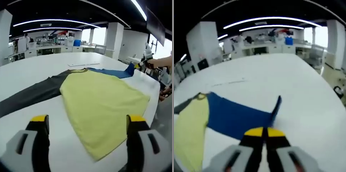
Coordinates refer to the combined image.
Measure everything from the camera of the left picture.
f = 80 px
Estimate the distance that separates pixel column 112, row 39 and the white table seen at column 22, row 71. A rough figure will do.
About 484 cm.
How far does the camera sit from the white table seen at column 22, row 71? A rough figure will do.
About 40 cm.
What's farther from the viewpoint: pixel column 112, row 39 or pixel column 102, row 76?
Pixel column 112, row 39.
